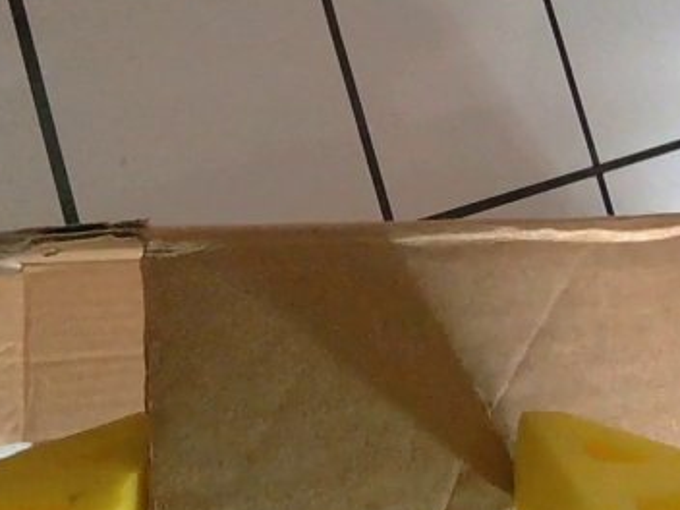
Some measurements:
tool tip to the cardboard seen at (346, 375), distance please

Around 16 millimeters

